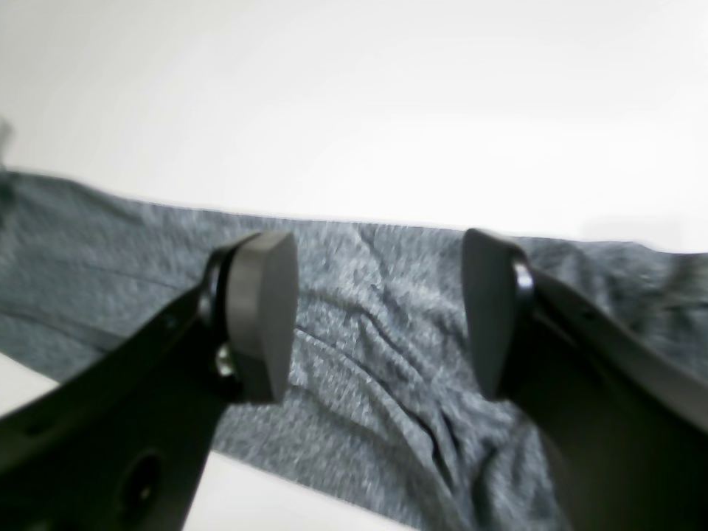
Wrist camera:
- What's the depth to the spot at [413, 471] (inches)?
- Close to 9.4 inches.
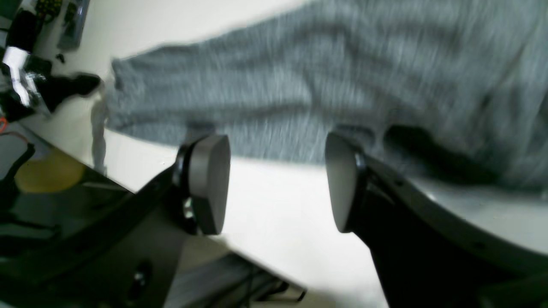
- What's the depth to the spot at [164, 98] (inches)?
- Close to 13.3 inches.
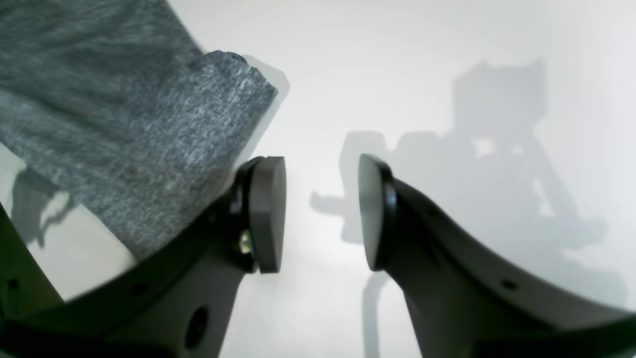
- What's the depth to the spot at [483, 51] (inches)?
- Close to 6.2 inches.
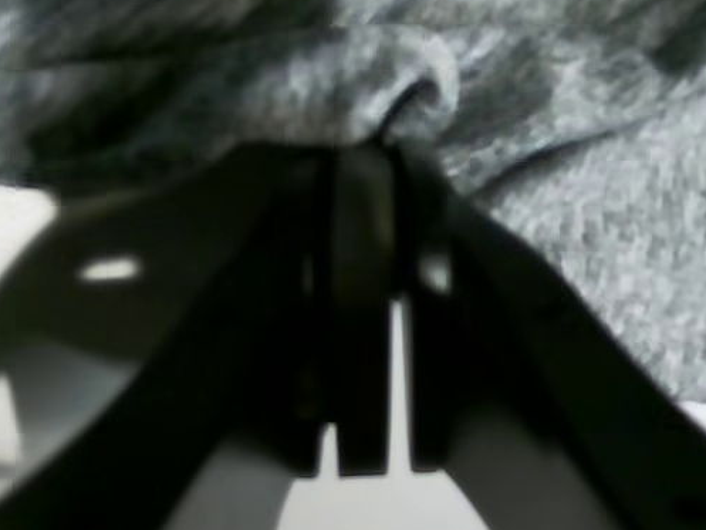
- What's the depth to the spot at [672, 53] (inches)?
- Close to 5.4 inches.
